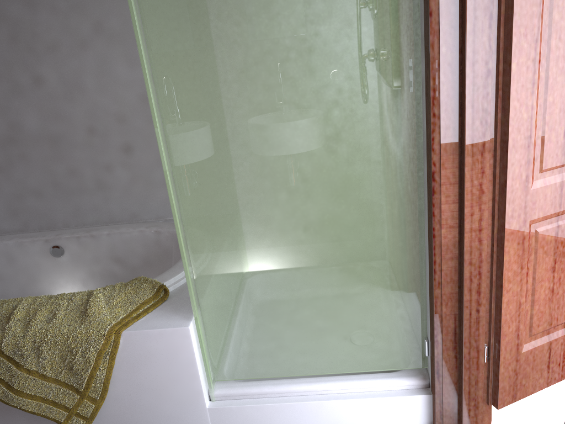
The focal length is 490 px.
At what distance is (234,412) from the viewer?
167cm

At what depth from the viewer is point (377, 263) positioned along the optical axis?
151 cm

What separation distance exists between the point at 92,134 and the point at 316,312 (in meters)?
1.53

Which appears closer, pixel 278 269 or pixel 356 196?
pixel 356 196

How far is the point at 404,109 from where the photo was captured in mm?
1349

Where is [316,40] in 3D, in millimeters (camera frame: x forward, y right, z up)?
(1299, 92, 455)

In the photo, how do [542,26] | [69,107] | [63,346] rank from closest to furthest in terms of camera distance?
[542,26] < [63,346] < [69,107]

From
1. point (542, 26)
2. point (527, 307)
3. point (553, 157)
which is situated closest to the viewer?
point (542, 26)

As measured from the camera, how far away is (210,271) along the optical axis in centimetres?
156

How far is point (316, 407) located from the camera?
1646mm

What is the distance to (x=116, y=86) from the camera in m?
2.35

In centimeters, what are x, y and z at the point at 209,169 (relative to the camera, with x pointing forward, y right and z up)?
(144, -21, 13)

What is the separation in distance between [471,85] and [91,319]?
4.39ft

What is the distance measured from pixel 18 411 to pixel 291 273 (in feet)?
3.60

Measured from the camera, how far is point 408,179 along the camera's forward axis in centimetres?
142

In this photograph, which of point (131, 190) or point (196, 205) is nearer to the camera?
point (196, 205)

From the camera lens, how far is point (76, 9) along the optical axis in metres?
2.24

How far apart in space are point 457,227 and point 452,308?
10.2 inches

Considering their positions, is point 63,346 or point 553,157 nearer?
point 553,157

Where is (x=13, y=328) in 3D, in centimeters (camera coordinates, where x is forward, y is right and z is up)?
(161, -89, -38)

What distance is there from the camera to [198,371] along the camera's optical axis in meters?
1.62

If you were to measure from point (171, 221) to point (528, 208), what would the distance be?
68.6 inches

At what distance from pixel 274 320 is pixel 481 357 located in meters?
0.64
